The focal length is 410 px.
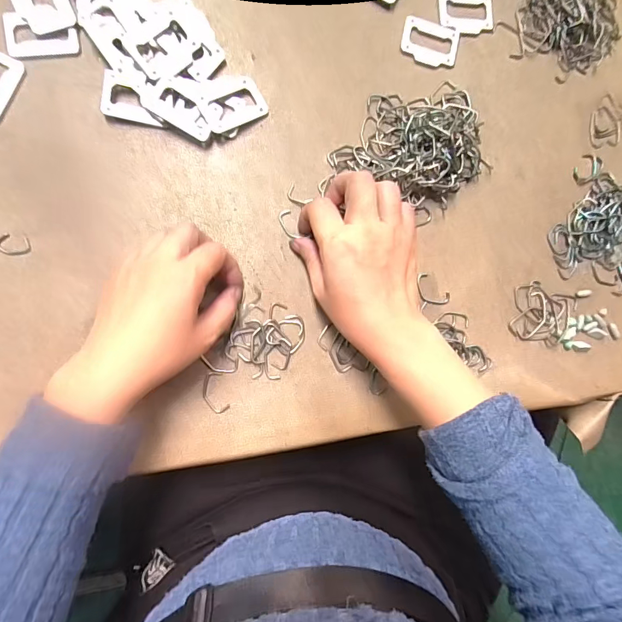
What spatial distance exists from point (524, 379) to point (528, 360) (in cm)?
1.7

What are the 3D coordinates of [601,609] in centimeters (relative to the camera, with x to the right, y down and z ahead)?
(15.8, 16.2, 21.6)

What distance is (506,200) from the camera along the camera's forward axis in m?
0.357

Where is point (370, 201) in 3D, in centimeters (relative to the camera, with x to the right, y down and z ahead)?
(4.1, -7.5, 27.8)

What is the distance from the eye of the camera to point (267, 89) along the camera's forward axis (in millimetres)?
339

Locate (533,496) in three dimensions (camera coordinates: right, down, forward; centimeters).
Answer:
(13.2, 11.0, 23.6)

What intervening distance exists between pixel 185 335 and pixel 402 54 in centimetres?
30.4

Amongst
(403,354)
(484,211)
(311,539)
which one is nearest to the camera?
(403,354)

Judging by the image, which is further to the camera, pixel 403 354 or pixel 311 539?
pixel 311 539

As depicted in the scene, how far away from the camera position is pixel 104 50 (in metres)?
0.317

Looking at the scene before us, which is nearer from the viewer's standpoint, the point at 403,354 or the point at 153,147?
the point at 403,354

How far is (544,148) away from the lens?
36.6 centimetres

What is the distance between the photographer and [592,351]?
35.8cm

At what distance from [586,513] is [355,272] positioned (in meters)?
0.200

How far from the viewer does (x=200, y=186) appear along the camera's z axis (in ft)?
1.078

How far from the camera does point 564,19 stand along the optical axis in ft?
1.190

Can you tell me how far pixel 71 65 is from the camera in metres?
0.321

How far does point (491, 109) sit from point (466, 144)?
60 mm

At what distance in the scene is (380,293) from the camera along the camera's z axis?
0.886 feet

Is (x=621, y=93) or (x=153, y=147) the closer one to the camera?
(x=153, y=147)

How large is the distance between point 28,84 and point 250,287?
23.0 cm

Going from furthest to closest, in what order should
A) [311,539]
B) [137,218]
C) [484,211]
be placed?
[484,211] > [137,218] > [311,539]

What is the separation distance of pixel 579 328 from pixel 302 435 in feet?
0.862
